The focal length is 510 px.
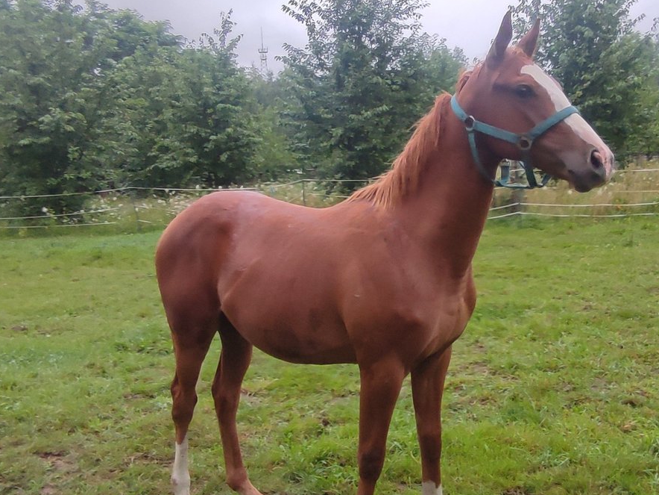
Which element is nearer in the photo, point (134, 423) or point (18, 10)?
point (134, 423)

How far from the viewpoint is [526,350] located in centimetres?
468

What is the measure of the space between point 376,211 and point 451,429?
6.16ft

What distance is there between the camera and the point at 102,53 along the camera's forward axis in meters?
15.7

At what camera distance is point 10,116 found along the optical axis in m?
14.4

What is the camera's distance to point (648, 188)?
409 inches

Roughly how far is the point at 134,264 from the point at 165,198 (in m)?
4.47

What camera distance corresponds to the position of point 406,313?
6.73 feet

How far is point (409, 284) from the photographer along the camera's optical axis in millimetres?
2074

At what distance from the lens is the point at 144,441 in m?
3.60

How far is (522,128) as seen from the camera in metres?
1.90

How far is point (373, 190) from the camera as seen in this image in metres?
2.44

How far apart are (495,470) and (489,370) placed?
155 centimetres

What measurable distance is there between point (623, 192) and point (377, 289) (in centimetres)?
1018

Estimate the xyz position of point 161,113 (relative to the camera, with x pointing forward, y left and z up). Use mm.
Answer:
(16822, 5266, 4190)

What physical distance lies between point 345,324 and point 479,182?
0.82 m

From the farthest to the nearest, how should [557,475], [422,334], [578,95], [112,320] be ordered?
1. [578,95]
2. [112,320]
3. [557,475]
4. [422,334]

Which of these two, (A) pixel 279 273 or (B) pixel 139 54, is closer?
(A) pixel 279 273

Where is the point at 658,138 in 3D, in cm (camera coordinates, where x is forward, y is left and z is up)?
(1290, -859, 284)

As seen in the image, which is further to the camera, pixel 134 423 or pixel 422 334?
pixel 134 423

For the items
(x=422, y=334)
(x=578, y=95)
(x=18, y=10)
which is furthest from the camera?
(x=18, y=10)

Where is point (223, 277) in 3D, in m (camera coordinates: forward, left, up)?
(2.68, 0.54, -0.16)

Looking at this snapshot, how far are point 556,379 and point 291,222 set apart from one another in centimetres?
275
